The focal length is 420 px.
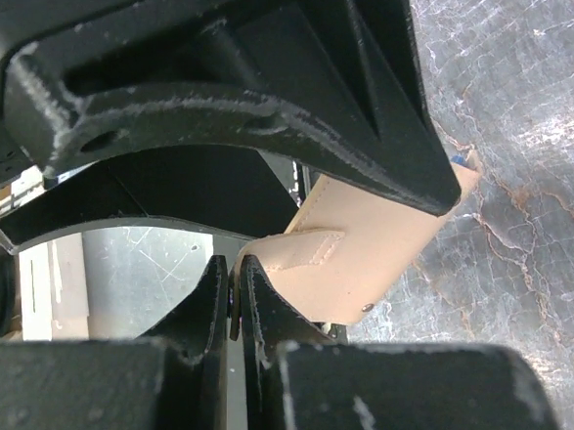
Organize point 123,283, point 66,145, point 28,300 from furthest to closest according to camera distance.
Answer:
point 28,300
point 123,283
point 66,145

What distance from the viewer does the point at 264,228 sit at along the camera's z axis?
0.177 m

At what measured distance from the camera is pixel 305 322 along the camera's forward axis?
8.6 cm

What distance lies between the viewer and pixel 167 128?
7.4 centimetres

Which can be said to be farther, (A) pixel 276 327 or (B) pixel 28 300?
(B) pixel 28 300

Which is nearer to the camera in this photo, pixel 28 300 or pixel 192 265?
pixel 192 265

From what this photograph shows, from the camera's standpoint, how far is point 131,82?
7.3 cm

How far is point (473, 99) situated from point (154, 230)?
0.378 m

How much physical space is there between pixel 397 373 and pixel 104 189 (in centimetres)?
13.0

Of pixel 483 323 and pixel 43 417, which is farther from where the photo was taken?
pixel 483 323

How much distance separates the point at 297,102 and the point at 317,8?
0.025m

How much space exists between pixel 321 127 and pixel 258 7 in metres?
0.029

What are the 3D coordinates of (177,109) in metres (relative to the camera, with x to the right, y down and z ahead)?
(-0.018, -0.017, 0.069)

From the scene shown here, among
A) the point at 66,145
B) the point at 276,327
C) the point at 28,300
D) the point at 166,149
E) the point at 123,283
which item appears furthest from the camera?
the point at 28,300

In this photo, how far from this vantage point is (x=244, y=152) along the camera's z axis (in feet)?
0.590

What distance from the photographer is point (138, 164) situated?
148 mm

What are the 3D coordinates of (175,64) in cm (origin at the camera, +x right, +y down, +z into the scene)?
(-2.2, -2.9, 7.9)

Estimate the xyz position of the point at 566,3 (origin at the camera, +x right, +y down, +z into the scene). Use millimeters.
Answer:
(172, -132, 281)

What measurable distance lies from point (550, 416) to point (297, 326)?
56mm

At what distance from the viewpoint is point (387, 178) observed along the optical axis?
0.377ft

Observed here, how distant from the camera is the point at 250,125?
0.086 metres

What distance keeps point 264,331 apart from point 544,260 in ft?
0.838

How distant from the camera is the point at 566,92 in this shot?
277mm
